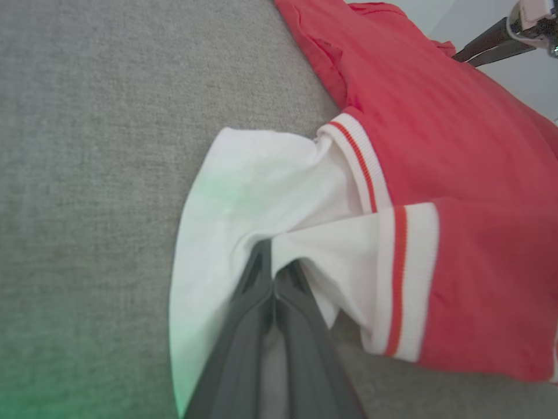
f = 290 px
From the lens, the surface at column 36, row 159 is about 7.9 centimeters away.
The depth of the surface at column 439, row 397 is 9.8 centimeters.
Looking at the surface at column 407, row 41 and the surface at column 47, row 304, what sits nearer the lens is the surface at column 47, row 304.
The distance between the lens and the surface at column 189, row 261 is 8.2 centimeters.
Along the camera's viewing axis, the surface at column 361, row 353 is 9.3 centimeters out.
